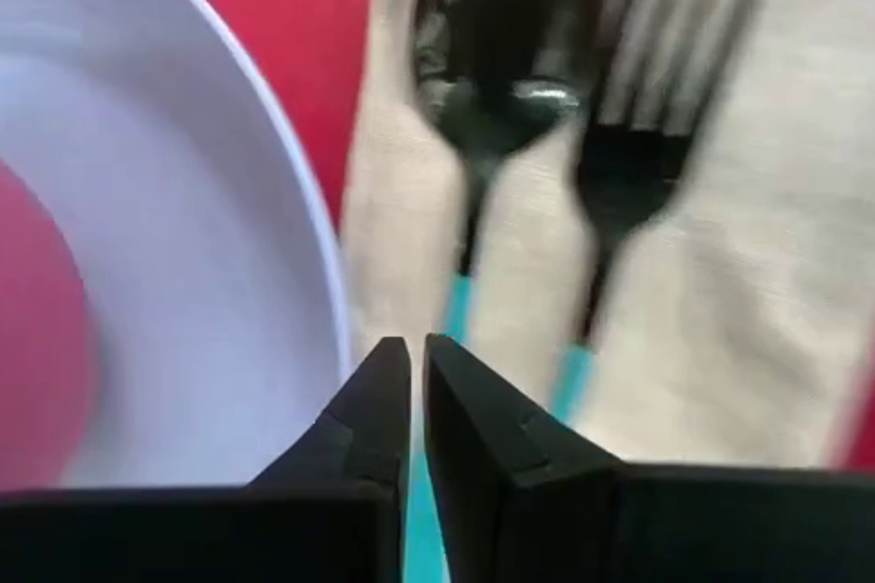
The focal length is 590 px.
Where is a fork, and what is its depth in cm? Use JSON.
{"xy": [640, 142], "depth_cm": 13.0}
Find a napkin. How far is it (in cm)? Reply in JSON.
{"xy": [752, 303], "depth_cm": 12.7}
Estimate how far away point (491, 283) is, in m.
0.15
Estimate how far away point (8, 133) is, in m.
0.19
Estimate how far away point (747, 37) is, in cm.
11.9
